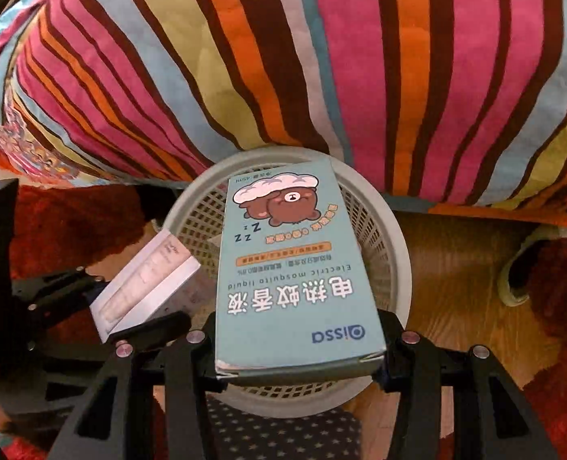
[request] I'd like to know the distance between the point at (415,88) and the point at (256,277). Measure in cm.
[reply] 12
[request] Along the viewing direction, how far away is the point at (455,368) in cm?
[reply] 6
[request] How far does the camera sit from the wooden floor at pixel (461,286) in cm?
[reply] 34
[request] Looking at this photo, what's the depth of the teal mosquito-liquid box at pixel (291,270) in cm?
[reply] 9
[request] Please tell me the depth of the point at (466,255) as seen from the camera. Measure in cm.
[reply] 34
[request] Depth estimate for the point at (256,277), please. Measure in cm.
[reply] 9
